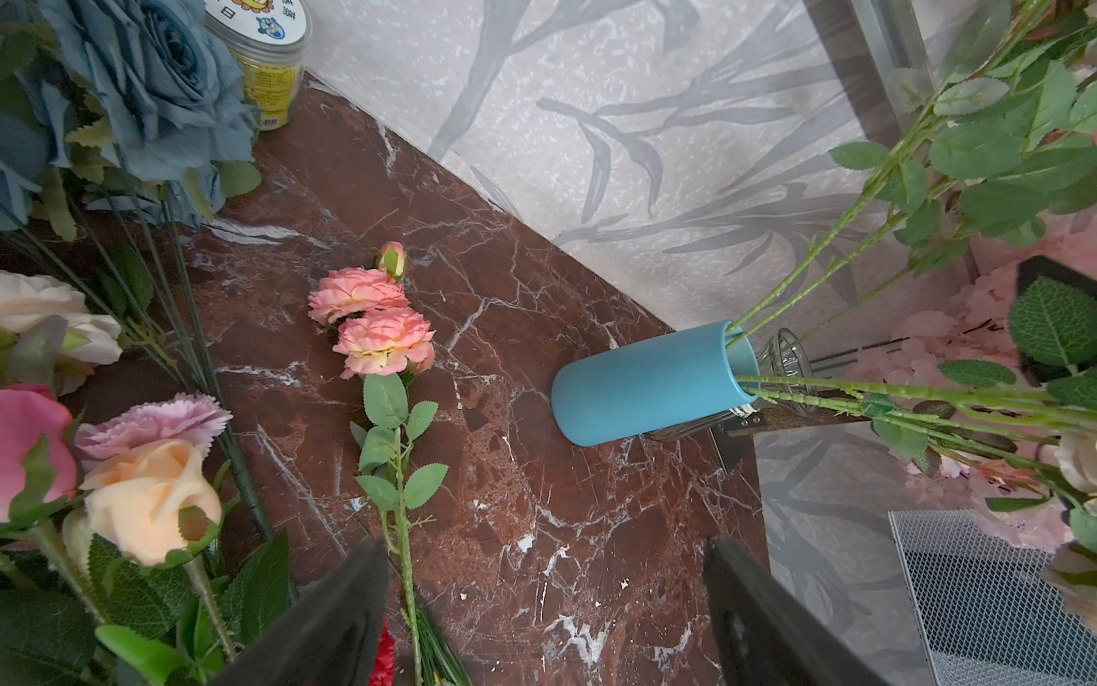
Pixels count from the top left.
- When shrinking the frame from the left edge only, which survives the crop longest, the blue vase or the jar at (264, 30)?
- the blue vase
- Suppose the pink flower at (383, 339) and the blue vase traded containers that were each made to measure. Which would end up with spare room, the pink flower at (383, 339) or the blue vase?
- the pink flower
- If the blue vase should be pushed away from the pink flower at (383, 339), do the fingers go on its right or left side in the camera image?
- left
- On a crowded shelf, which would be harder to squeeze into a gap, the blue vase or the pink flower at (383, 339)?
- the blue vase
